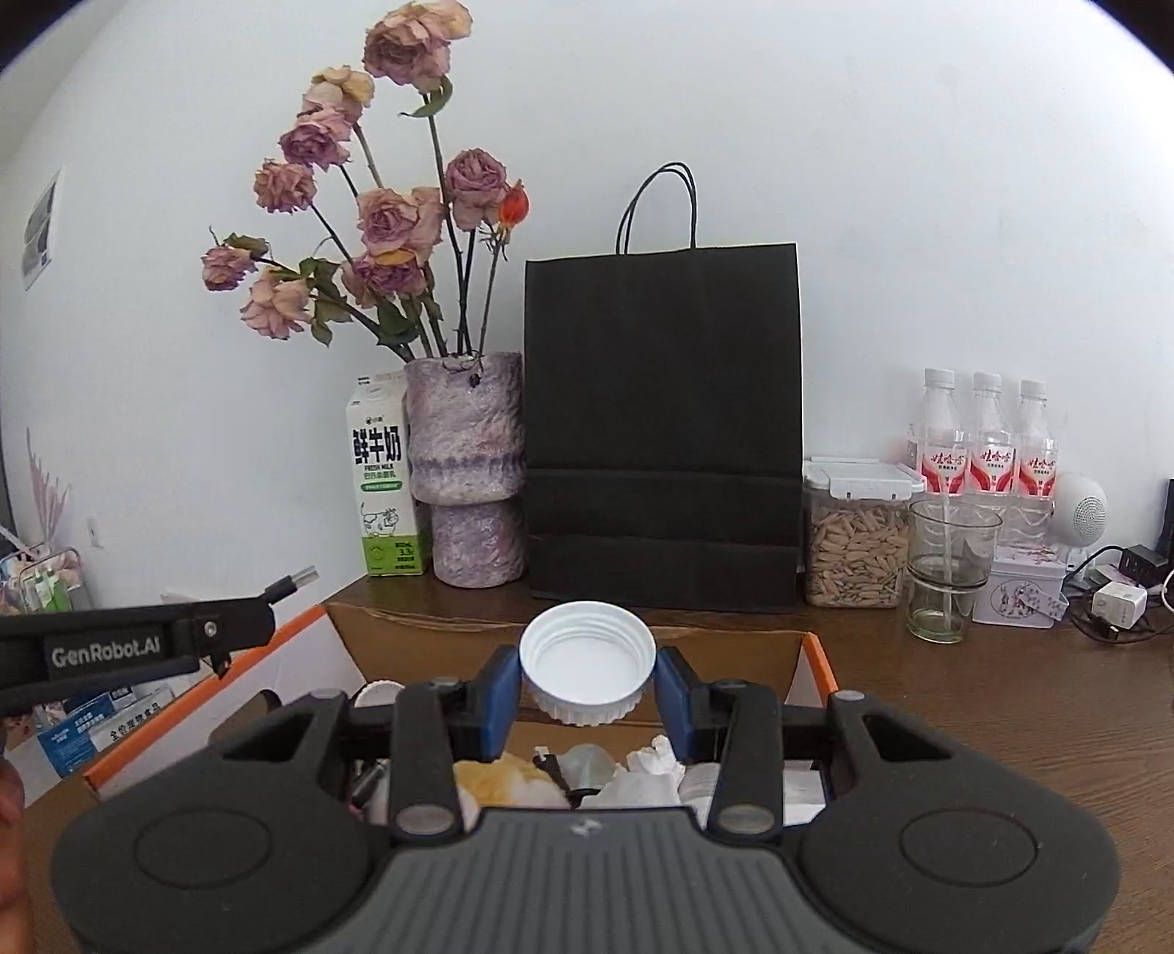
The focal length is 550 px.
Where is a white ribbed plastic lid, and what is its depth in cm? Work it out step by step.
Pixel: (587, 660)
Edges: (588, 601), (588, 725)
Size in the image = 725 − 601 = 124 px
Physical size ≈ 3.3 cm
Depth = focal length × physical size / size in the image = 550 × 3.3 / 124 = 14.6 cm
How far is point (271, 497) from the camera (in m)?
0.777
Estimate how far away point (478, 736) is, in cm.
9.0
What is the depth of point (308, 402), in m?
0.704
